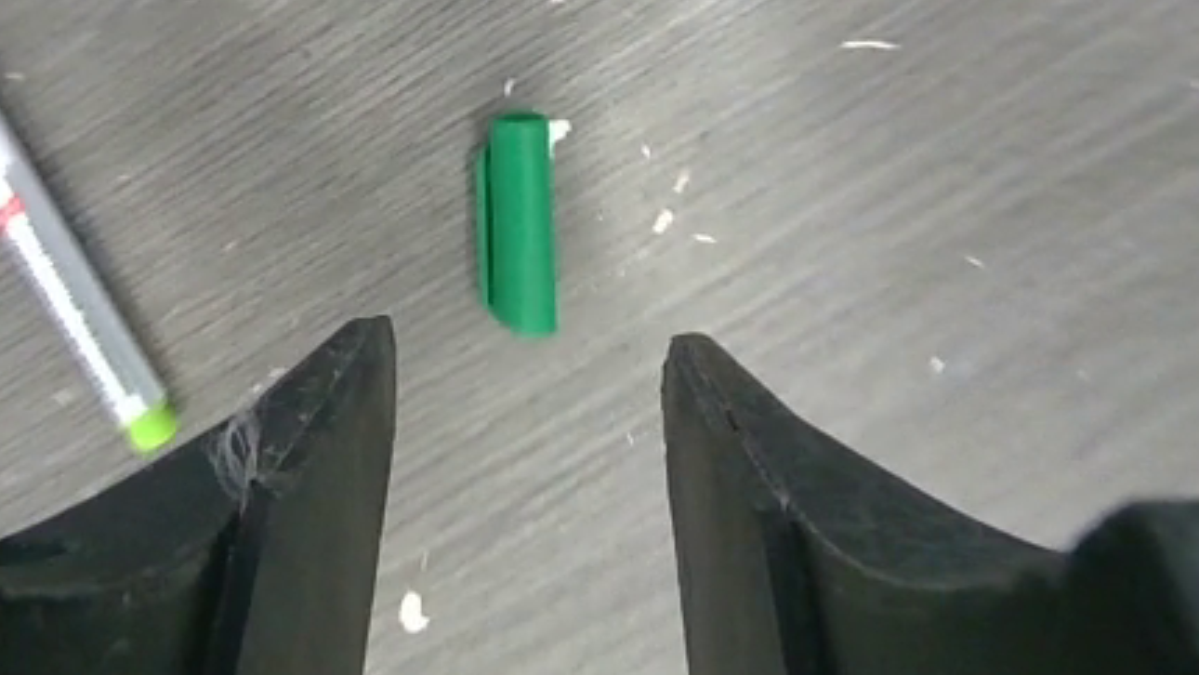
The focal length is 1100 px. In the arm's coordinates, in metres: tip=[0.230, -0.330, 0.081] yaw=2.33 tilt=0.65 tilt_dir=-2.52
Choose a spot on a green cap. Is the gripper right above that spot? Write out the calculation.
Green cap: pixel (517, 216)
Spot straight below the gripper: (488, 231)
Gap right in the image ≈ 0.006 m
Gap up in the image ≈ 0.003 m
Image right, in the arm's axes = (cos(yaw), sin(yaw)) = (cos(2.33), sin(2.33)) = (-0.688, 0.725)
Image up, in the arm's axes = (-sin(yaw), cos(yaw)) = (-0.725, -0.688)
Move = gap right * image right + gap up * image up = 0.006 * (-0.688, 0.725) + 0.003 * (-0.725, -0.688) = (-0.006, 0.002) m
Target = tip + move = (0.230, -0.330) + (-0.006, 0.002) = (0.224, -0.328) m
Distance to move = sqrt((-0.006)^2 + 0.002^2) = 0.006 m
Lined up (within 0.02 m)? 0.006 < 0.02, so yes
